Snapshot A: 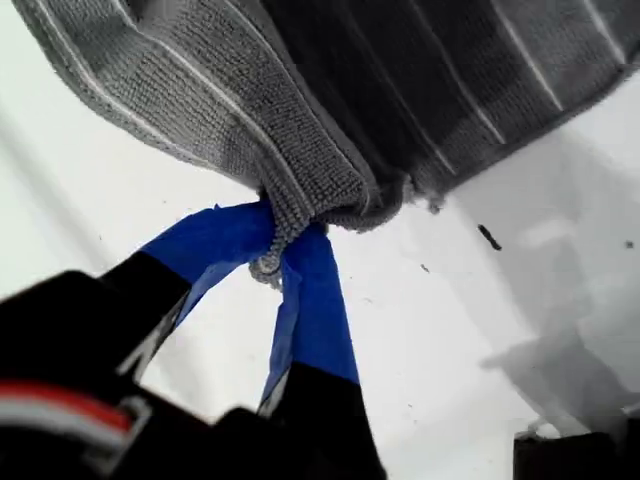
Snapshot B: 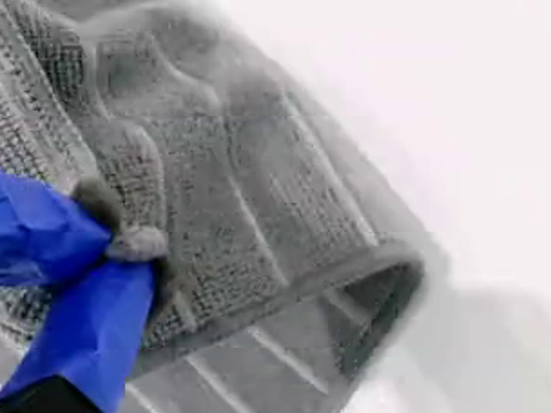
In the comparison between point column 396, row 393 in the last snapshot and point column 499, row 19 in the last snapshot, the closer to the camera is point column 499, row 19 in the last snapshot.
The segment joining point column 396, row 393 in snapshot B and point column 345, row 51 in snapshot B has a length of 93mm.
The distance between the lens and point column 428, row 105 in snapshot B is 205mm.
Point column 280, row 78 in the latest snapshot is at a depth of 219mm.
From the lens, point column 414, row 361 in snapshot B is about 222mm away.
